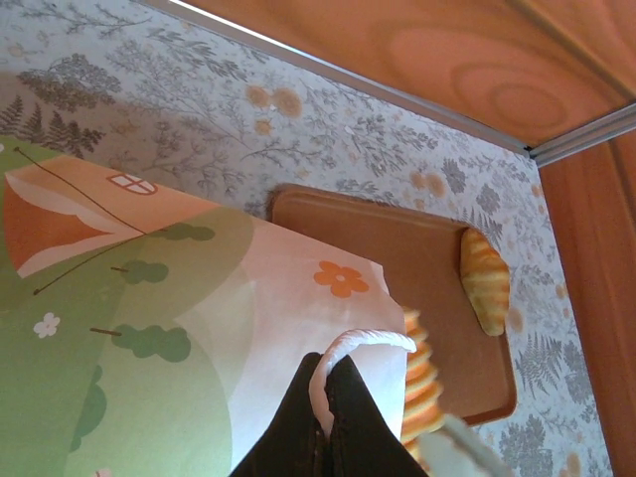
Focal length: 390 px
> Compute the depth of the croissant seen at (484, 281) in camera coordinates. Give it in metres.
0.523 m
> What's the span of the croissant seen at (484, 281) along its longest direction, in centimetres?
13.6 cm
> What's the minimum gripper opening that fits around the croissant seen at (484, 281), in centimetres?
6.5 cm
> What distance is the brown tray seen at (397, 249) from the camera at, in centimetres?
49.8 cm
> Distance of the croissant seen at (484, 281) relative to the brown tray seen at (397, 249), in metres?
0.133 m
